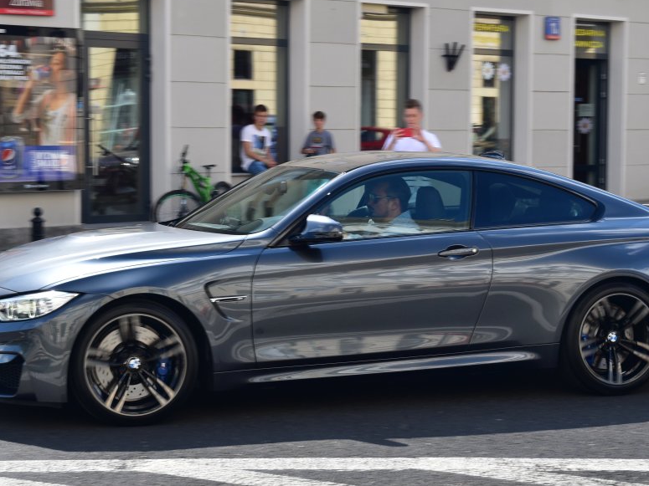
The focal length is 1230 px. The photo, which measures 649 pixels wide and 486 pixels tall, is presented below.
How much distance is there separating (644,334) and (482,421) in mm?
1334

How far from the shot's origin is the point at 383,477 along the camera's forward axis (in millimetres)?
5475

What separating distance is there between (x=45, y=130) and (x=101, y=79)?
53.9 inches

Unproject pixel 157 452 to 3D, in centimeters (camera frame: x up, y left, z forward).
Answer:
(-101, 80, 590)

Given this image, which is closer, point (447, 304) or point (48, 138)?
point (447, 304)

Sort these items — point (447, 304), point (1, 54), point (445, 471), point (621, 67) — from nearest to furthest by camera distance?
1. point (445, 471)
2. point (447, 304)
3. point (1, 54)
4. point (621, 67)

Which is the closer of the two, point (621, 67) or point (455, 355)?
point (455, 355)

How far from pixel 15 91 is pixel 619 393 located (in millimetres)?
10437

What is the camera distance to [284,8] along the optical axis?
60.9ft

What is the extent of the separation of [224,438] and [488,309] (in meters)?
1.75

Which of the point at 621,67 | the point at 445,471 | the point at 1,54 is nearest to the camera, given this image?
the point at 445,471

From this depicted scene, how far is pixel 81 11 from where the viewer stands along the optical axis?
16580 mm

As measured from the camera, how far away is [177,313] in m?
6.41

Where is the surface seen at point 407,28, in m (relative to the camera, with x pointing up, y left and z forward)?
(3.48, -1.34, 19.93)

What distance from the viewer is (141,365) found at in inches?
249

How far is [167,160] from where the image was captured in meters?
17.2

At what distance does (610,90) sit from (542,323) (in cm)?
1646

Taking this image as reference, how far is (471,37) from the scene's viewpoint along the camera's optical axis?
20.4 m

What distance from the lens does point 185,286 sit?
6.34 metres

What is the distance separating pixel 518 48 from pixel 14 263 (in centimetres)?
1581

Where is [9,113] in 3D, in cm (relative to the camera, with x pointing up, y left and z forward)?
(167, 404, 1565)

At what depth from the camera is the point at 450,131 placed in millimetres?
20186

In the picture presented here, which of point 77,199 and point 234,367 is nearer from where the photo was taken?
point 234,367
